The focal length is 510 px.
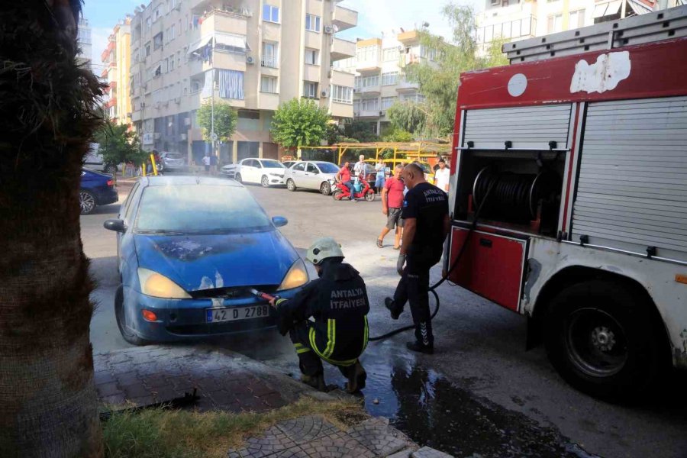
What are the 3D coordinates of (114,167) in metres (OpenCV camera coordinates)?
(-9.52, -2.55, 21.36)

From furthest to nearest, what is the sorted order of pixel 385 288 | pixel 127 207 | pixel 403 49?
pixel 403 49
pixel 385 288
pixel 127 207

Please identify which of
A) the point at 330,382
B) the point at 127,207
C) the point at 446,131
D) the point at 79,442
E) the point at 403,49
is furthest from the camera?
the point at 403,49

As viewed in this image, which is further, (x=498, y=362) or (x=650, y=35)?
(x=498, y=362)

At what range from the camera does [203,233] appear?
17.0 feet

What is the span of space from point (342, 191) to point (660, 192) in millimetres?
16857

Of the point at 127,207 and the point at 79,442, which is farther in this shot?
the point at 127,207

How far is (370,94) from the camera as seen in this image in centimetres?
5906

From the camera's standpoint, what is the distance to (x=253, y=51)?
35469 mm

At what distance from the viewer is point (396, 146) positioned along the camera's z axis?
25.0 metres

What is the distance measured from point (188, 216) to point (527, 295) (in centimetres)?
345

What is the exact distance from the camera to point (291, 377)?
165 inches

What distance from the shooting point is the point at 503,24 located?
4166 cm

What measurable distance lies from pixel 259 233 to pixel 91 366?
10.6 ft

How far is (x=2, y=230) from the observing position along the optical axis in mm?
1835

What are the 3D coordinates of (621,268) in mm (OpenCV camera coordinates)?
(2083, 294, 3854)

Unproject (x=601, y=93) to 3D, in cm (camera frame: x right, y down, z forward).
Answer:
(202, -106, 402)

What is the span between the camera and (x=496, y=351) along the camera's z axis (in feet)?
16.7

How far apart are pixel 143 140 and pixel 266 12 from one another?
20755 mm

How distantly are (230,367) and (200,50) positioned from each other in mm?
13880

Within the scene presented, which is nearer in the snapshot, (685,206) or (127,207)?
(685,206)

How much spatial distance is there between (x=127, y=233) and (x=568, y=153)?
4.23m

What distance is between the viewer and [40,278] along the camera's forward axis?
6.31 ft
